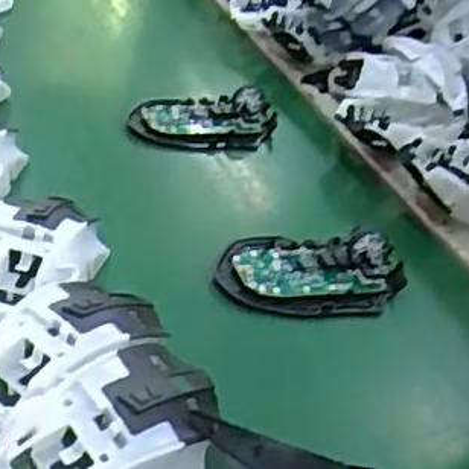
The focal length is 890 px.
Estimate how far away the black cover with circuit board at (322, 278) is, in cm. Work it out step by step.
Edges: (212, 277), (403, 270)
Real span ≈ 11.5 cm
Span in the image = √((403 − 212)² + (277 − 270)²) = 191 px
Distance = focal length × real span / span in the image = 890 × 11.5 / 191 = 53.6 cm
